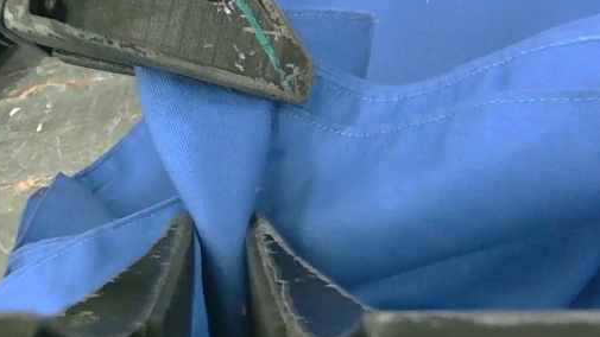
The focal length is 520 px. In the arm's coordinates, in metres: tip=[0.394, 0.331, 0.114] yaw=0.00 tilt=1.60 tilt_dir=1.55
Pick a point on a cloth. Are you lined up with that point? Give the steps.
Cloth: at (491, 173)
Going straight down, the gripper lands at: (218, 220)
Gap right in the image ~ 0.075 m
Gap up in the image ~ 0.001 m
Image right, in the arm's axes = (cos(yaw), sin(yaw)) = (cos(0.00), sin(0.00)) = (1.000, 0.000)
Image up, in the arm's axes = (-sin(yaw), cos(yaw)) = (0.000, 1.000)
Move = gap right * image right + gap up * image up = 0.075 * (1.000, 0.000) + 0.001 * (0.000, 1.000) = (0.075, 0.001) m
New position = tip + move = (0.394, 0.331) + (0.075, 0.001) = (0.469, 0.332) m
Length of the move = sqrt(0.075**2 + 0.001**2) = 0.075 m
Lined up (within 0.02 m)? 0.075 >= 0.02, so no
